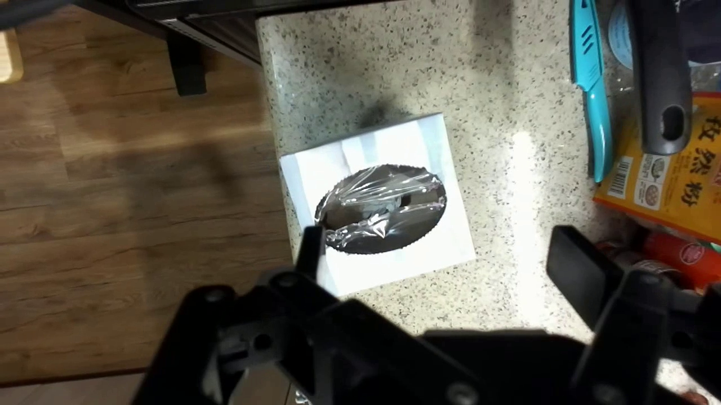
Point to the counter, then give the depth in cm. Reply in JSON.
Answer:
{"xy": [479, 95], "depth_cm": 41.0}

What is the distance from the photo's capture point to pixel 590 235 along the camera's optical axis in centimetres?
43.8

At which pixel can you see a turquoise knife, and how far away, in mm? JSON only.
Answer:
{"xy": [595, 101], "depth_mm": 403}

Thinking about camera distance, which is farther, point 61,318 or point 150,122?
point 61,318

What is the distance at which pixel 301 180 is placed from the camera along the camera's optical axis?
0.945 ft

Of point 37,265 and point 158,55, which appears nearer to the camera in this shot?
point 158,55

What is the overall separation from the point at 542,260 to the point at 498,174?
108 mm

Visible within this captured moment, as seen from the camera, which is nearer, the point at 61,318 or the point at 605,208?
the point at 605,208

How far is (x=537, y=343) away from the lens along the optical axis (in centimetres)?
9.4

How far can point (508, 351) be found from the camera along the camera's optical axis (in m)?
0.091

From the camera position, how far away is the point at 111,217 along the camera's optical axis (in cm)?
130.7

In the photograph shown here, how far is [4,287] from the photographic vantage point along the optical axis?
135.0 cm

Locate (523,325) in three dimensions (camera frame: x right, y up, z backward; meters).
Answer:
(0.180, -0.137, -0.463)

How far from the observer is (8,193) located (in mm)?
1285

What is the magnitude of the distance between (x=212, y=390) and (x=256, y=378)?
1.303m

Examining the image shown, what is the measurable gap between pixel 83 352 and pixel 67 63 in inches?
37.14

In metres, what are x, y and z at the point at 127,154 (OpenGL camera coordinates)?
(-0.720, 0.151, -1.266)

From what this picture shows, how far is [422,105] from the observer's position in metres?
0.410

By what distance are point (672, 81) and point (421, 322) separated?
0.318 m
